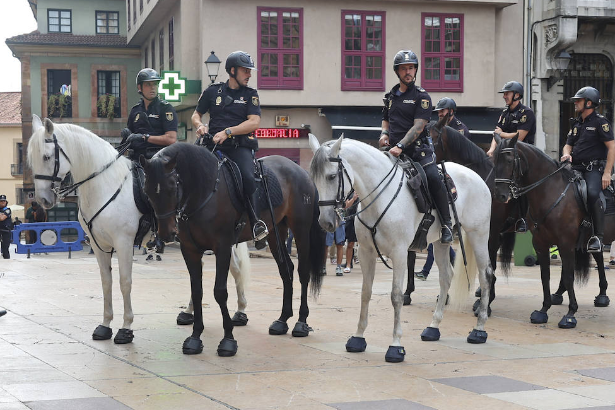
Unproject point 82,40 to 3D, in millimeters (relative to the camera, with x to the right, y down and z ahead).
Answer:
(-10932, -7980, 44565)

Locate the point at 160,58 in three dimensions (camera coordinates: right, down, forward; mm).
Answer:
(-5509, -5477, 34335)

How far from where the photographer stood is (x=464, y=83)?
97.8 ft

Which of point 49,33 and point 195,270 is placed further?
point 49,33

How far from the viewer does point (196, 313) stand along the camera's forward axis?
27.9 ft

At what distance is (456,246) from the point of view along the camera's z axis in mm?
11669

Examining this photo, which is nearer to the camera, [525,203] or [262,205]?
[262,205]

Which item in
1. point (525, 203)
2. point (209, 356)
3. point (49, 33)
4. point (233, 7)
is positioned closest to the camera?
point (209, 356)

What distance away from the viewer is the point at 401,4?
2928 centimetres

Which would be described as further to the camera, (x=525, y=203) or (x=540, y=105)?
(x=540, y=105)

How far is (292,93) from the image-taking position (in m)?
28.5

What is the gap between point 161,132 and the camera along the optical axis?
10.1 m

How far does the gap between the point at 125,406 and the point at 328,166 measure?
2.69 m

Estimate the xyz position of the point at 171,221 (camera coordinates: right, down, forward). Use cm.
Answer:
(-122, 15, 820)

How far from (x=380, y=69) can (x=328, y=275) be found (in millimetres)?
13887

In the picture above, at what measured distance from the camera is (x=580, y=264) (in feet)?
35.7

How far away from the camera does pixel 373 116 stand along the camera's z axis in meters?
29.0

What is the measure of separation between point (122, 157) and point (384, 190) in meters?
2.81

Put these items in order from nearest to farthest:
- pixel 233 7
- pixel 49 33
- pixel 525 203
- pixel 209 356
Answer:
pixel 209 356
pixel 525 203
pixel 233 7
pixel 49 33

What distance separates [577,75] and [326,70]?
8244 mm

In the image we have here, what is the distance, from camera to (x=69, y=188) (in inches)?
352

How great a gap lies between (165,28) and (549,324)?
25093 millimetres

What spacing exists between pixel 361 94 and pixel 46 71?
21434 millimetres
